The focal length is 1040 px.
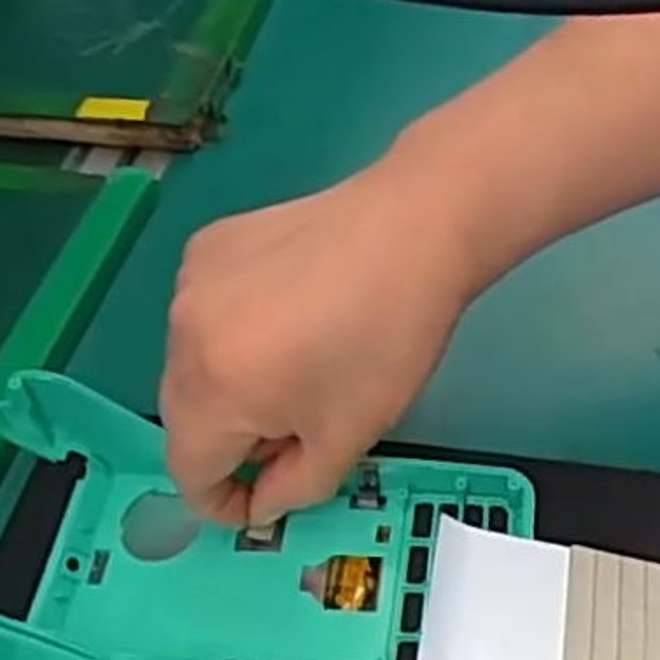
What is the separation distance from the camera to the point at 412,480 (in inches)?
14.04

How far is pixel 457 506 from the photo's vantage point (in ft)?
1.164

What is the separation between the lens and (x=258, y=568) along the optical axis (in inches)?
13.60

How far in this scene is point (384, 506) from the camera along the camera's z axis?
35.5cm

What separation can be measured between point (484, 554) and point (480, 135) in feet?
0.418

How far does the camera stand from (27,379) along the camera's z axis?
0.340 meters

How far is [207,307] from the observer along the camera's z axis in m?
0.305

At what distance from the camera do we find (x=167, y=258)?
53.7cm

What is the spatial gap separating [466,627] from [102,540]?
12.8 centimetres

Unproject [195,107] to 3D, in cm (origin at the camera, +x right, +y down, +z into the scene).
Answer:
(-6.0, -10.3, 49.3)

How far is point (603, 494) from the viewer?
13.47 inches

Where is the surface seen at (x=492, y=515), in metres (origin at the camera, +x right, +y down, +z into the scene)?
(0.056, 0.063, 0.351)

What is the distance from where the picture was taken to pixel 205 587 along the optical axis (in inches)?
13.57

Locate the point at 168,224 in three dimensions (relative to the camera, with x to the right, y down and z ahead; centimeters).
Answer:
(-7.7, -5.2, 53.2)
